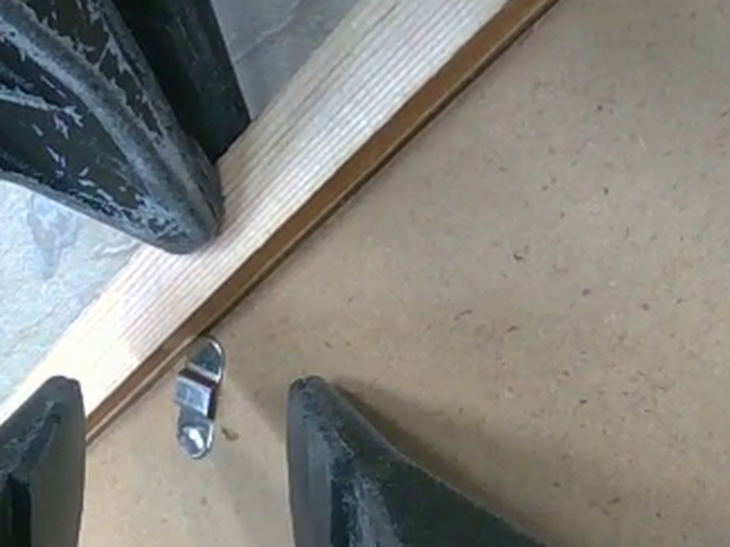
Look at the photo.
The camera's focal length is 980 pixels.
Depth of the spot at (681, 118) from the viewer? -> ~124 millimeters
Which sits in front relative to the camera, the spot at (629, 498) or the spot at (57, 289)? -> The spot at (629, 498)
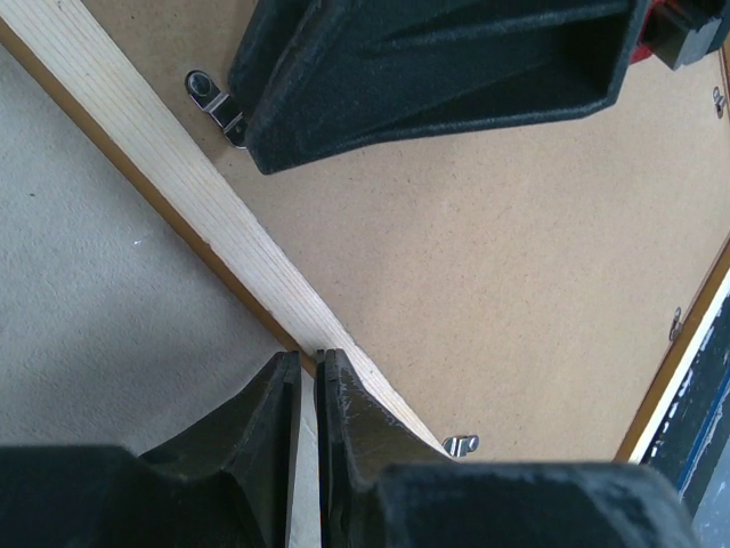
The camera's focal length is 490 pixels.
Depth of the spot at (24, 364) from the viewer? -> ~117 millimeters
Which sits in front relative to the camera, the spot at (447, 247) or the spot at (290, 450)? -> The spot at (290, 450)
